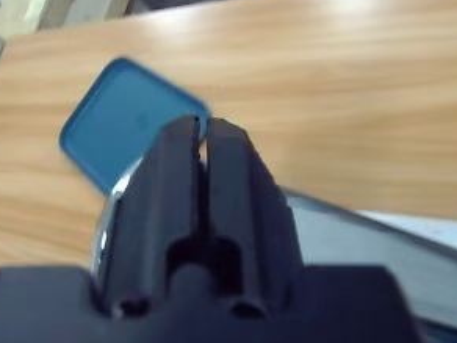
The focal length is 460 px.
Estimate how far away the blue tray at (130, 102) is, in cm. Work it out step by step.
Actual size ≈ 17.0 cm
Edge pixels: (84, 171), (171, 84)
Size in the image = sqrt((171 - 84)^2 + (171 - 84)^2) = 123 px
Distance from the camera = focal length * actual size / size in the image = 460 * 17.0 / 123 = 63.6 cm
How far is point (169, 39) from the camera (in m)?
0.660
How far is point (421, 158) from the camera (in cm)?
40.7
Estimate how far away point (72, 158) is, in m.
0.658
